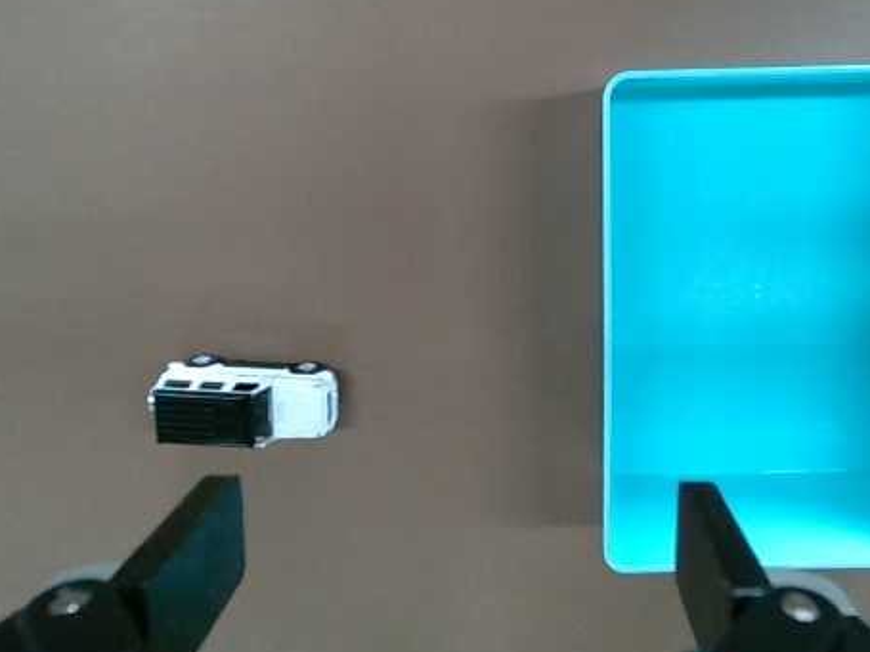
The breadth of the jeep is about 6.1 centimeters.
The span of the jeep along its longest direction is 13.0 centimeters.
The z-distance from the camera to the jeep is 51.2 centimeters.
